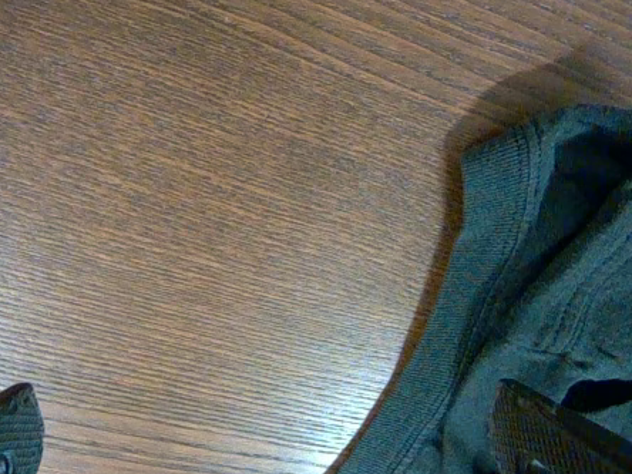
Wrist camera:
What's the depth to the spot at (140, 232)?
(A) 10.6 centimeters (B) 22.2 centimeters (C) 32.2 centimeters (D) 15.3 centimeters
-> D
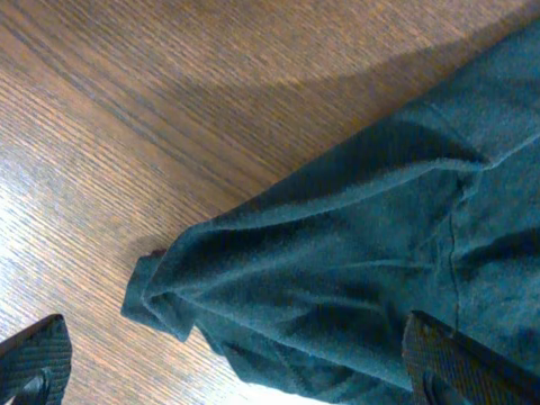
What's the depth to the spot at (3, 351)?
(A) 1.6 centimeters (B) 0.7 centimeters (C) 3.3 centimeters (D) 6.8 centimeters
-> D
